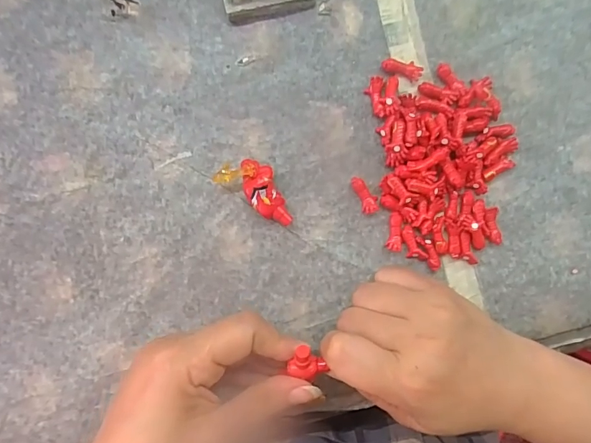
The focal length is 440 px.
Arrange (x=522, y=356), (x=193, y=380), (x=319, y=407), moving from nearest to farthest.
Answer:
(x=193, y=380) < (x=522, y=356) < (x=319, y=407)

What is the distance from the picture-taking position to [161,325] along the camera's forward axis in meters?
0.259

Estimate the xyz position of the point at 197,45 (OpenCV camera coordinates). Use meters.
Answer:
(-0.054, -0.099, 0.250)

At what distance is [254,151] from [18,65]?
0.135 meters

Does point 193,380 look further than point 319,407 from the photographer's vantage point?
No

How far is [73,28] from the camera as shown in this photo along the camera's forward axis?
24.9cm

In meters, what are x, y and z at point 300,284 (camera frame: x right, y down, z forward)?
(0.003, 0.037, 0.258)

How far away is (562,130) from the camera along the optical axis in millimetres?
253

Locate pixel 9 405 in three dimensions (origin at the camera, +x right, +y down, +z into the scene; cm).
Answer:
(-16.1, 10.4, 26.0)

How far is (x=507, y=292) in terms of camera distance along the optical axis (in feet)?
0.847

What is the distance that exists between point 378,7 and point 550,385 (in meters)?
0.229

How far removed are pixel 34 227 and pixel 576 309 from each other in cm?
32.2

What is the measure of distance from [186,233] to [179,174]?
34 millimetres

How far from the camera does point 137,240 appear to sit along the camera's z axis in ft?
0.840

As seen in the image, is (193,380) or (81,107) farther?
(81,107)

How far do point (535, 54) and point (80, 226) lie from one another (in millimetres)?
282

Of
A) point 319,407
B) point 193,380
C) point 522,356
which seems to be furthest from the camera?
point 319,407

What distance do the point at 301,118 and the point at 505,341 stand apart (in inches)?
6.69

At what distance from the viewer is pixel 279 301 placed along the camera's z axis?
259 mm

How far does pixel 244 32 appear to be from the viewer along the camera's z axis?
0.820ft

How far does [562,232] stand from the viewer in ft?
0.843

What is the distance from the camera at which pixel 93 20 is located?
24.9cm

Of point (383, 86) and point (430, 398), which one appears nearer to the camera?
point (430, 398)
